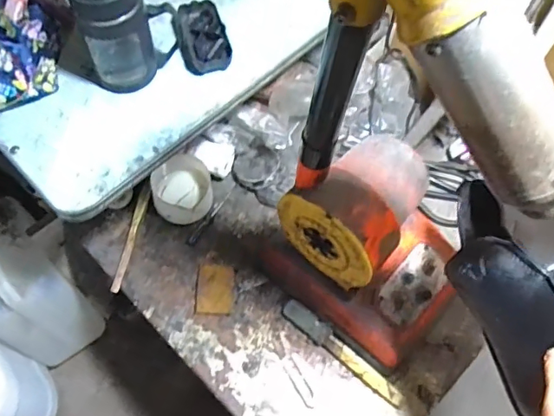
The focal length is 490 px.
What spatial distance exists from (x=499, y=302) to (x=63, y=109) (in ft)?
1.71

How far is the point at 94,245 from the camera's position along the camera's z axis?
27.87 inches

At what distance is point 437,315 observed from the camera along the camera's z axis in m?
0.67

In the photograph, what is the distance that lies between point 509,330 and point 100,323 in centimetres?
79.8

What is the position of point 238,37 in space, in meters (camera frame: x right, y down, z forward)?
(-0.049, -0.218, 0.630)

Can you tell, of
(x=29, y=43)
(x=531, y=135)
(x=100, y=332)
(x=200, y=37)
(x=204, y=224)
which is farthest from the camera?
(x=100, y=332)

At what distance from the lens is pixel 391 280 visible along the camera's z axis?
621 millimetres

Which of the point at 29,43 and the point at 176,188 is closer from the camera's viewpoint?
the point at 29,43

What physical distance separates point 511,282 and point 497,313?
0.03 metres

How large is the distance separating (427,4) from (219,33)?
401 millimetres

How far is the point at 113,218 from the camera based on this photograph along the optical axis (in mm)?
742

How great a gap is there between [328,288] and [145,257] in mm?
275

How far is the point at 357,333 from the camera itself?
2.000 feet

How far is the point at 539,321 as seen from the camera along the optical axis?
395mm

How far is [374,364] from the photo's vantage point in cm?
64.4

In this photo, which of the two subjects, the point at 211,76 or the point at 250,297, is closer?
the point at 211,76

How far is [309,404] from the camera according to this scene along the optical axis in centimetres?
63.2

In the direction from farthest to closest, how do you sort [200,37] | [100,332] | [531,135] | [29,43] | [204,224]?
[100,332] > [204,224] > [200,37] > [29,43] > [531,135]

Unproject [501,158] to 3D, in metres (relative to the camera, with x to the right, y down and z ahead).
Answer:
(0.149, -0.033, 0.338)

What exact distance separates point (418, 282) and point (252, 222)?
0.26m

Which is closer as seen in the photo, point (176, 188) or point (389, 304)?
point (389, 304)

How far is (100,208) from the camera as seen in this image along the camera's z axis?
1.779 ft

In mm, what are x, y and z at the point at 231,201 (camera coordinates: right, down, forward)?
(-72, -10, 760)
